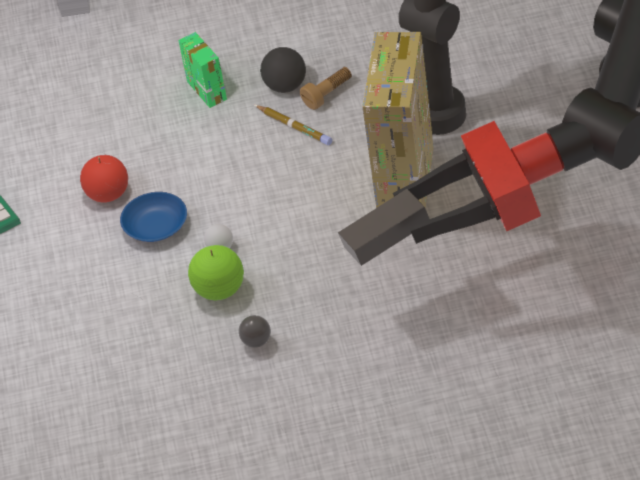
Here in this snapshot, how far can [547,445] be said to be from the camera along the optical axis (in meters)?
2.912

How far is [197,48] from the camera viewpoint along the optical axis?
3.368 m

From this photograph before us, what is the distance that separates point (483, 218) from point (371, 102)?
0.715 ft

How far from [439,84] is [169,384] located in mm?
583

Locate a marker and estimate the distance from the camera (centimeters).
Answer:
[295,125], 334.3 centimeters

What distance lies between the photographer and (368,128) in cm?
307.7

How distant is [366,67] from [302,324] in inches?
19.71

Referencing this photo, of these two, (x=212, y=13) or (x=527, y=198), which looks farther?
(x=212, y=13)

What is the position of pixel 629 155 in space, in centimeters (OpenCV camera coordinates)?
(39.9, -10.9, 300.8)

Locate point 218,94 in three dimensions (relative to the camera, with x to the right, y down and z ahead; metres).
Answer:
(-0.148, -0.212, 3.395)

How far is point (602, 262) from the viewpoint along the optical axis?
3111 millimetres

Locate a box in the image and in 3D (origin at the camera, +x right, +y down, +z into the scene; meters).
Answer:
[383,227], at (0.082, -0.016, 3.002)

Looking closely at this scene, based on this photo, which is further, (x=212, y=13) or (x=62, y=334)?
(x=212, y=13)

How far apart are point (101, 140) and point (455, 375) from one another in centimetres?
69.6

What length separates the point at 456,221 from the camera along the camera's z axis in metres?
2.985

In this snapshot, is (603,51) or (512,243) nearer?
(512,243)

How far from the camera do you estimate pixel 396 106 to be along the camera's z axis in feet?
9.979

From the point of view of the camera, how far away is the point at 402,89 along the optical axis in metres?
3.062

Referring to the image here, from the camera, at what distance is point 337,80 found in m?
3.377
